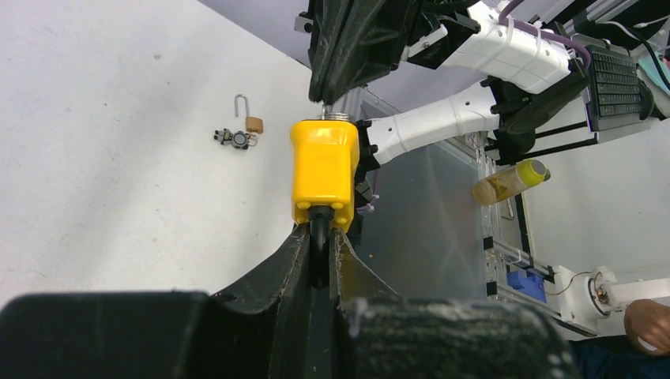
Point (459, 253) is how far from point (134, 172) (millimetres)? Leave out the unit. -> 691
Depth check: which is nearer the camera, point (459, 253) or point (134, 172)? -> point (134, 172)
depth of point (366, 255)
Answer in millimetres. Leave out the unit. -> 660
i need the depth for point (394, 108)
Answer in millimetres. Leave out the unit. -> 890
